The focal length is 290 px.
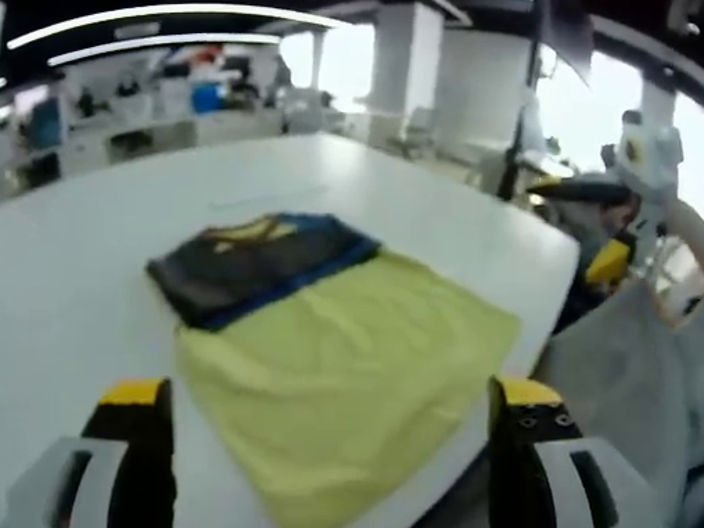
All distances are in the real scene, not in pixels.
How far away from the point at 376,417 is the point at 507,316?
0.813ft

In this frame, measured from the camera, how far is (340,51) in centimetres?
425.5

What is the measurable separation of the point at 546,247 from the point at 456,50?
15.933ft

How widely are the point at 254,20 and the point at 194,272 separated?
5.975 m

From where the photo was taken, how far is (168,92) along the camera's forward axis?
1.717m

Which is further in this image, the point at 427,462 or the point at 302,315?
the point at 302,315

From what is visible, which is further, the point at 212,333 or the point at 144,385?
the point at 212,333

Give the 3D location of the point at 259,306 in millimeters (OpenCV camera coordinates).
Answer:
(-106, 50, 327)

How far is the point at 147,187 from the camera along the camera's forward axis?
58.5 cm

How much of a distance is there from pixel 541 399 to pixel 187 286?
0.354 m

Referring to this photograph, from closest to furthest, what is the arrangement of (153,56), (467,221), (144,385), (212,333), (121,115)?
(144,385) < (212,333) < (467,221) < (121,115) < (153,56)

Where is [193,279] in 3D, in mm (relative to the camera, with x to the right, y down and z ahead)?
(-199, 20, 333)

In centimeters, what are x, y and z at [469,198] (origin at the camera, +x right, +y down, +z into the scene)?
(33.2, -18.1, 77.4)

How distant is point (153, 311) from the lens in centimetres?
28.9

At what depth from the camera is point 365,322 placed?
13.16 inches

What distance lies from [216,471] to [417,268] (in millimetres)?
369

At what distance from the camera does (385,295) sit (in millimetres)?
380

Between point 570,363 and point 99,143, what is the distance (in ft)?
8.619

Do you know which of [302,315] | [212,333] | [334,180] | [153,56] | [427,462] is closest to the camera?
[427,462]

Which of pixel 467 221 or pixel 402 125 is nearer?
pixel 467 221

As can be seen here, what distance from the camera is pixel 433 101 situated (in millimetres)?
4091

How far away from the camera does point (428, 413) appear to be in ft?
0.790

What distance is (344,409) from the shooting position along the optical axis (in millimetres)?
237
